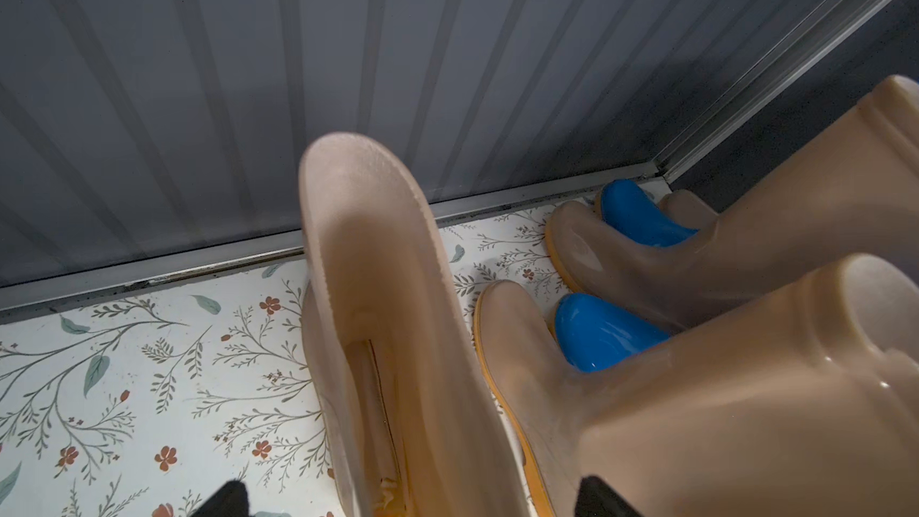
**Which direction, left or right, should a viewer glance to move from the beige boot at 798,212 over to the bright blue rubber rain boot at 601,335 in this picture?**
left

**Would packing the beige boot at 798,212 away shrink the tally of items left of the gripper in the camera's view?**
no

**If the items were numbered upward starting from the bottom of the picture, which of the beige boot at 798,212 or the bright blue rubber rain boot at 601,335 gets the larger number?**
the beige boot

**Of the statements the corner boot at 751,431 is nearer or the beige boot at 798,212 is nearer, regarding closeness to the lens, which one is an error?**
the beige boot is nearer

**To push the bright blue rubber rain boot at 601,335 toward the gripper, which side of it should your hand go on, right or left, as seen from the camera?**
right

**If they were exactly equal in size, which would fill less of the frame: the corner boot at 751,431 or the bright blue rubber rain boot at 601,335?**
the bright blue rubber rain boot

